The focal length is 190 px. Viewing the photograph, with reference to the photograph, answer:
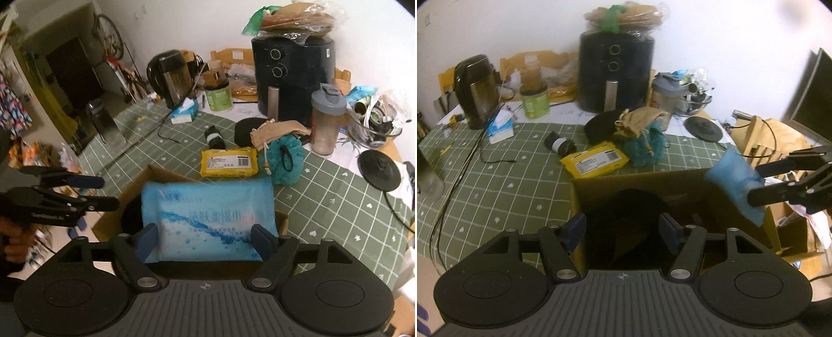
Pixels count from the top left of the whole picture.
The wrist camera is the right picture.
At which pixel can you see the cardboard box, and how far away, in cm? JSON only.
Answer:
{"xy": [676, 182], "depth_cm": 28.1}

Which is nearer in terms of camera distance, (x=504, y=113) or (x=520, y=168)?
(x=520, y=168)

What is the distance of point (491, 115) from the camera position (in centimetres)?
55.0

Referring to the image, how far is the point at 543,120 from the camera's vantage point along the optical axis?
59.2 centimetres

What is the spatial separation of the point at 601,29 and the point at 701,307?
1.964 ft

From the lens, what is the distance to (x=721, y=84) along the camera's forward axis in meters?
0.83

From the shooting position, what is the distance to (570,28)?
0.69 m

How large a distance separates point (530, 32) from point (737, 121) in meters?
1.16

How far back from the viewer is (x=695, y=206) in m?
0.35

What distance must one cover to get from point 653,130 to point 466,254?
1.660ft

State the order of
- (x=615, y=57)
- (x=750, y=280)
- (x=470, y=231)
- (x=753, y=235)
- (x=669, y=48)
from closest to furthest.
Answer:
1. (x=750, y=280)
2. (x=753, y=235)
3. (x=470, y=231)
4. (x=615, y=57)
5. (x=669, y=48)

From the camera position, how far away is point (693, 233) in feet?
0.30

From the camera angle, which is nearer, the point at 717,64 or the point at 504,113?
the point at 504,113

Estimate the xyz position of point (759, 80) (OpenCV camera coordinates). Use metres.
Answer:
(0.740, -0.497, 0.765)

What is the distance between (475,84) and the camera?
1.424 ft

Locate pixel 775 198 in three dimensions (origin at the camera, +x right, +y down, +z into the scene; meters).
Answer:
(0.133, 0.023, 0.128)

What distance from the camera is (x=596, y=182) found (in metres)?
0.25

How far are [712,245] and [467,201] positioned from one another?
1.660 ft
